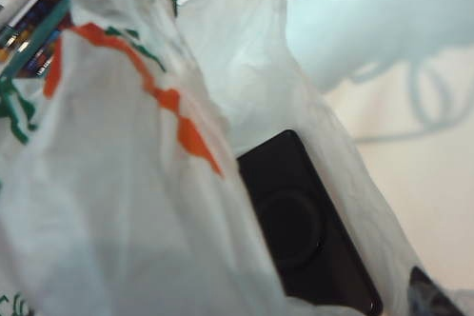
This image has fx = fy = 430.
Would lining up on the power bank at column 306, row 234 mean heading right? yep
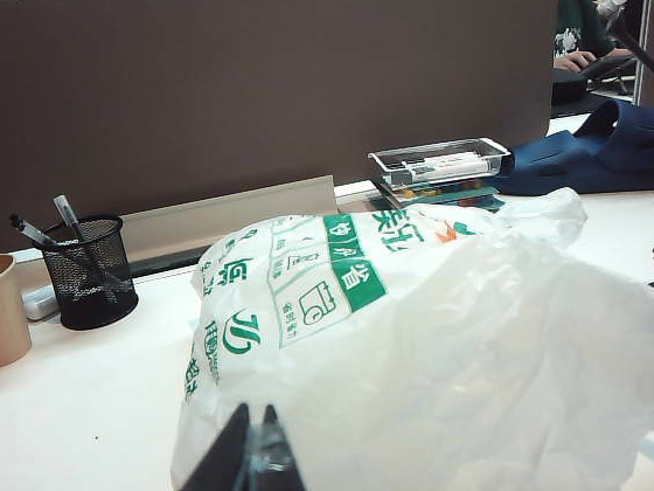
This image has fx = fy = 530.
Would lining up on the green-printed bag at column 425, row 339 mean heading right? yep
